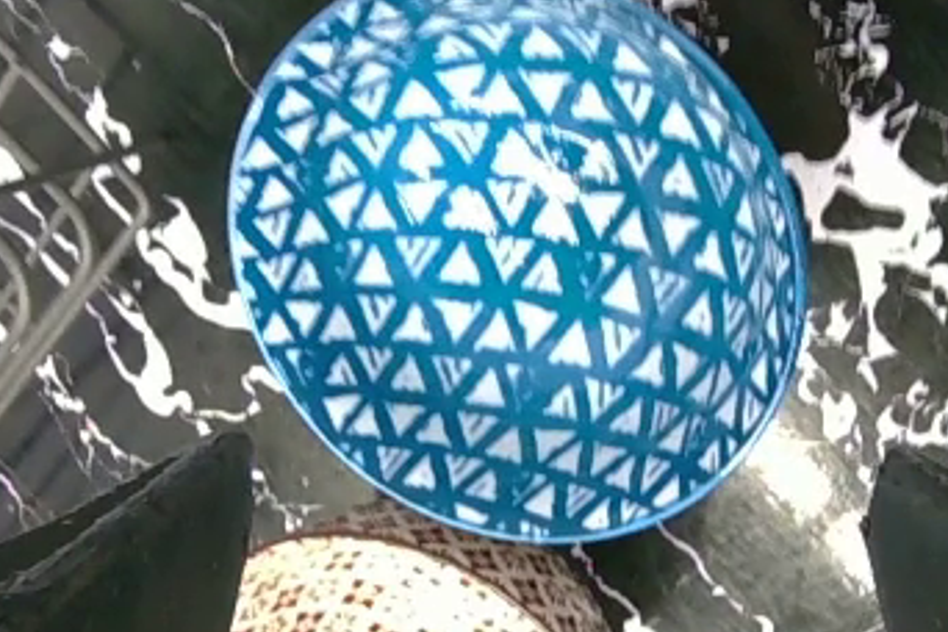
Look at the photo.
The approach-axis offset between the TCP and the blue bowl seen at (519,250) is 9.2 cm.
